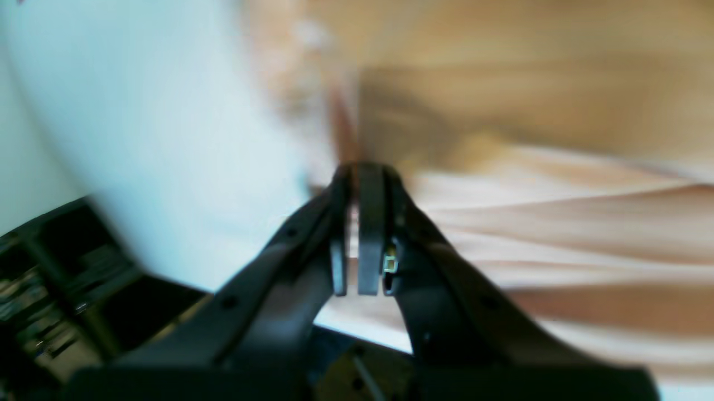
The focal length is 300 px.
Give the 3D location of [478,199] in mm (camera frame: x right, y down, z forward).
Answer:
(47, -2, 123)

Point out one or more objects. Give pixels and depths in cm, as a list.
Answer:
- shirt [558,223]: 10.9 cm

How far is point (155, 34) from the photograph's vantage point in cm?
19.7

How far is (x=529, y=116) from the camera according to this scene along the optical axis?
97 millimetres

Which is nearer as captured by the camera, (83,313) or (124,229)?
(124,229)

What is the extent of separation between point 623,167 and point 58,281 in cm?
108.2

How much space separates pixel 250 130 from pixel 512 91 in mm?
151

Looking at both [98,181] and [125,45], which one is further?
[98,181]

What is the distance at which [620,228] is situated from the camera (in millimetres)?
99

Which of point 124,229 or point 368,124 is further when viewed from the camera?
point 124,229

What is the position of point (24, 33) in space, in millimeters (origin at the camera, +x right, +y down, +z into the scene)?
(-395, -199, 342)

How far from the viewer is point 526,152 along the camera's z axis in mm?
103

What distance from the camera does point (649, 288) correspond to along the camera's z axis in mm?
104

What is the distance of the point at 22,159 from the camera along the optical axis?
42.0 cm

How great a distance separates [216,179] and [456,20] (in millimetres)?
215

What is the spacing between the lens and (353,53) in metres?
0.12

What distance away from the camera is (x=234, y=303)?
0.07 m

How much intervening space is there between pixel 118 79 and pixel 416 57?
28.7 centimetres
